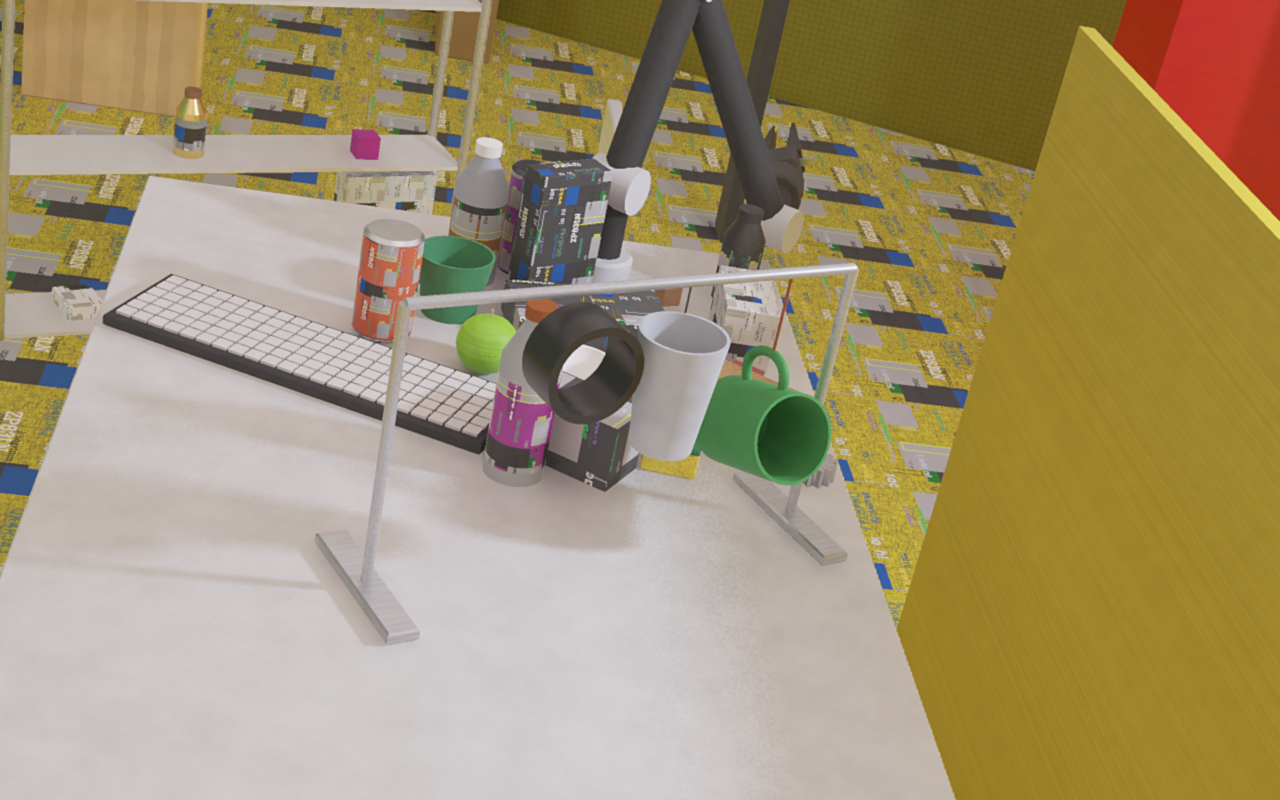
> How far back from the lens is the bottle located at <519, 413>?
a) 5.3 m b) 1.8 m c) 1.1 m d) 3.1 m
b
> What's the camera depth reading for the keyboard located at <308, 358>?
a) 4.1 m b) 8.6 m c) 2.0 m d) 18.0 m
c
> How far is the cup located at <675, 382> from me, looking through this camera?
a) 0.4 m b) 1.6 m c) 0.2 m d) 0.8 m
b
